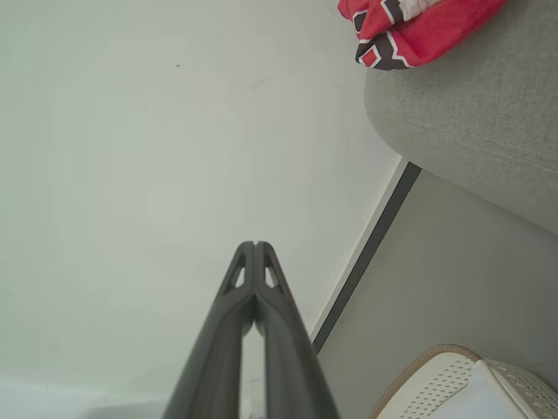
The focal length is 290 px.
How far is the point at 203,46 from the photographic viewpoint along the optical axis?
0.54 meters

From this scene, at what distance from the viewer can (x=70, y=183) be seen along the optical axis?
1.947ft

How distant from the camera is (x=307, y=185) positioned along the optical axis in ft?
2.28

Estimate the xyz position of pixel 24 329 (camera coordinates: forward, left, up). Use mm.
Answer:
(718, 737, -344)

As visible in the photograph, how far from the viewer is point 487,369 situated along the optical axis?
0.33m

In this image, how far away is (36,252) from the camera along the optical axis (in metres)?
0.64

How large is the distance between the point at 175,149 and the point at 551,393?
74.1 centimetres

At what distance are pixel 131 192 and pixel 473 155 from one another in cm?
62.8

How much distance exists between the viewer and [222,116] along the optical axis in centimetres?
59.8

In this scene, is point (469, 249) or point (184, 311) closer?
point (469, 249)

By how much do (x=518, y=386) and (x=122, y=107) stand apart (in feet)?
2.51

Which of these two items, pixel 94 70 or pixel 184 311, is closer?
pixel 94 70

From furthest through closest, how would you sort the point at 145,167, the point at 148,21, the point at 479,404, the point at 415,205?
the point at 415,205 → the point at 145,167 → the point at 148,21 → the point at 479,404

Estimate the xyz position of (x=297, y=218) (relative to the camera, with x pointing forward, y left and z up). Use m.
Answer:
(0.727, -0.045, -0.023)

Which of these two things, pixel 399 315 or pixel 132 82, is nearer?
pixel 132 82

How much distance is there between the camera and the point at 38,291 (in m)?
0.68

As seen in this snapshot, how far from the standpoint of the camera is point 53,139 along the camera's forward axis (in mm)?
552

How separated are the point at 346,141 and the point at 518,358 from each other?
1.651ft

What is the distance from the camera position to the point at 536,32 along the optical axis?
0.562 feet

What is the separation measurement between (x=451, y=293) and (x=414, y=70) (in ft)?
1.52

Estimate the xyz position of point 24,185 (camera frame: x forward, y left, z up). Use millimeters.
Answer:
(574, 561, 54)

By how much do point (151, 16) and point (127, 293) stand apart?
0.65 metres

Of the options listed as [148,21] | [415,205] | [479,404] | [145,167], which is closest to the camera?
[479,404]
